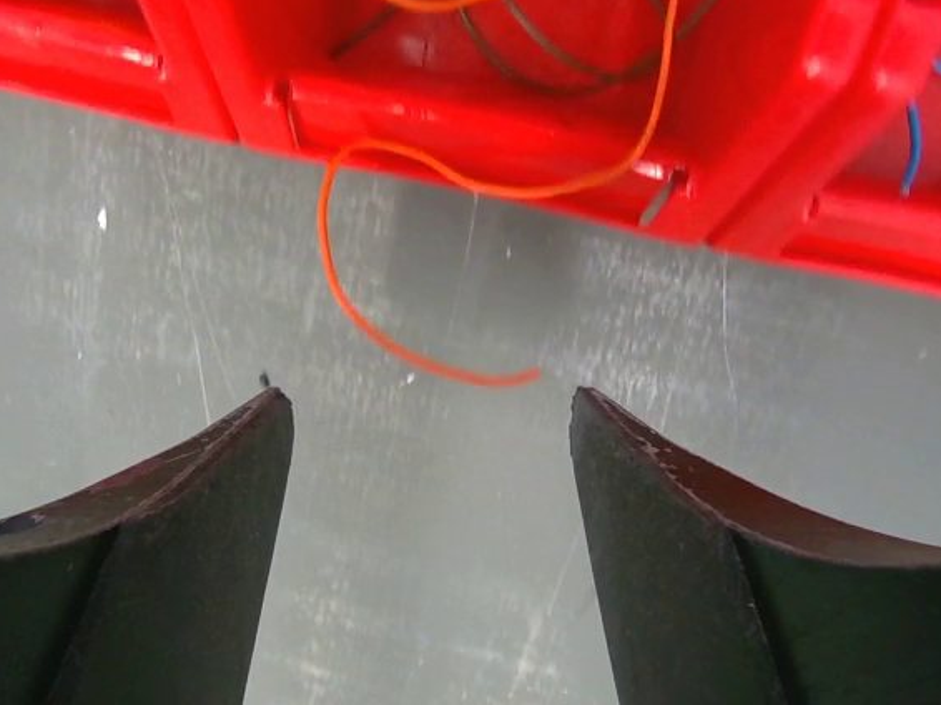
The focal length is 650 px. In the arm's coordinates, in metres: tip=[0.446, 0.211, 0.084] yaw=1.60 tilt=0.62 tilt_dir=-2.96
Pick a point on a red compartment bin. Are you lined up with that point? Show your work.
Red compartment bin: pixel (9, 22)
Spot straight below the gripper: (455, 322)
Gap right in the image ~ -0.103 m
Gap up in the image ~ 0.084 m
Image right, in the arm's axes = (cos(yaw), sin(yaw)) = (cos(1.60), sin(1.60)) = (-0.029, 1.000)
Image up, in the arm's axes = (-sin(yaw), cos(yaw)) = (-1.000, -0.029)
Move = gap right * image right + gap up * image up = -0.103 * (-0.029, 1.000) + 0.084 * (-1.000, -0.029) = (-0.081, -0.105) m
New position = tip + move = (0.446, 0.211) + (-0.081, -0.105) = (0.365, 0.106) m
Length of the move = sqrt((-0.081)**2 + (-0.105)**2) = 0.133 m
Lined up (within 0.02 m)? 0.133 >= 0.02, so no
